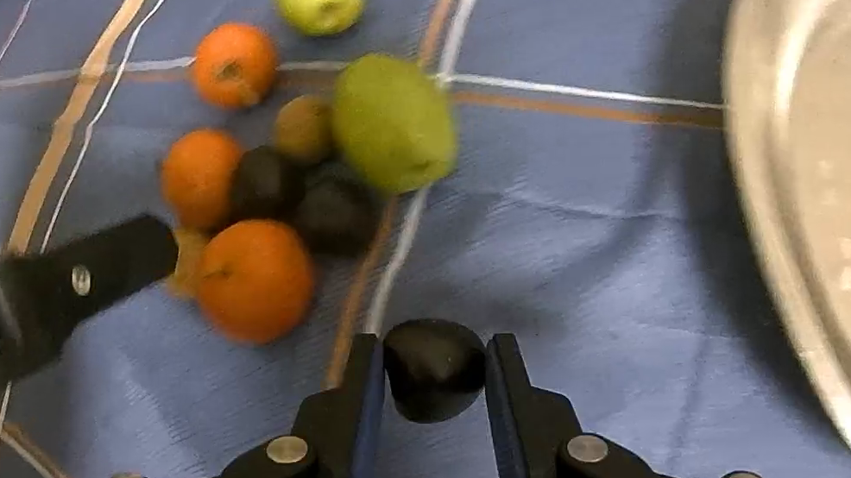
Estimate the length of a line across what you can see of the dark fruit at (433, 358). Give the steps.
Actual size ≈ 2.5 cm
Opposite edges: (432, 318), (437, 421)
Size in the image = √((437 - 432)² + (421 - 318)²) = 103 px
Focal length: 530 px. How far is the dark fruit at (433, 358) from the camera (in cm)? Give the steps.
Distance = focal length × actual size / size in the image = 530 × 2.5 / 103 = 12.9 cm
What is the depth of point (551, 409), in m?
0.089
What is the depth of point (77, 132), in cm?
25.4
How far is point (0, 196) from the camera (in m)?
0.263
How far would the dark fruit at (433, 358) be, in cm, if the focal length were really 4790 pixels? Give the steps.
Distance = focal length × actual size / size in the image = 4790 × 2.5 / 103 = 116.3 cm
